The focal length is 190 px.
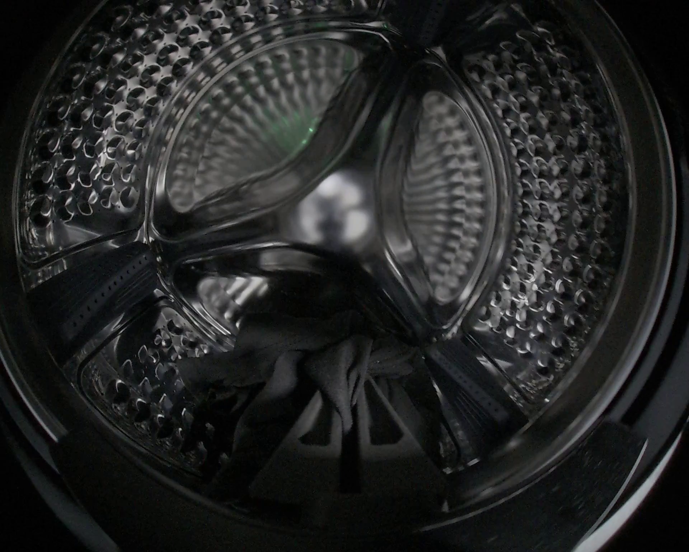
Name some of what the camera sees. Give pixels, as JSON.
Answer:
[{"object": "dark garment", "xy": [288, 353]}, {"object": "steel drum", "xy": [559, 180]}]

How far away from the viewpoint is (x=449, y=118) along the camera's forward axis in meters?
0.165

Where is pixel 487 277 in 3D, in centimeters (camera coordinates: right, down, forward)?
(20.4, 0.4, 22.3)

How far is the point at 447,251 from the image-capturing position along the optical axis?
9.69 inches

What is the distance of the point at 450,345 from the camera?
218 millimetres

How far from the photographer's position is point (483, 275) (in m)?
0.228

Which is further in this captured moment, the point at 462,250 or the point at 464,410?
the point at 462,250

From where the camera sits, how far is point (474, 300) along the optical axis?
23.6cm

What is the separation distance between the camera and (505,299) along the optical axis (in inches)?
7.59

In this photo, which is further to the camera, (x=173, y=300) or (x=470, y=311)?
(x=470, y=311)

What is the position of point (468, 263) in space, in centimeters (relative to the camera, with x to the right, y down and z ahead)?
(18.5, -1.6, 24.3)

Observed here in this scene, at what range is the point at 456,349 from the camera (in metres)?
0.211

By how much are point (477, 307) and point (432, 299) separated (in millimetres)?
69

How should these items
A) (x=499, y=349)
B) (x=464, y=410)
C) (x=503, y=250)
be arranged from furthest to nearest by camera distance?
(x=503, y=250)
(x=499, y=349)
(x=464, y=410)

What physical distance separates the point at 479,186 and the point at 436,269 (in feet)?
0.442

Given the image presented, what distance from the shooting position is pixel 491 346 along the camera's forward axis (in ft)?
0.605

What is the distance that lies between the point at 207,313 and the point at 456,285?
0.366 metres

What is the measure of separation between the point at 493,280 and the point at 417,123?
0.221 meters
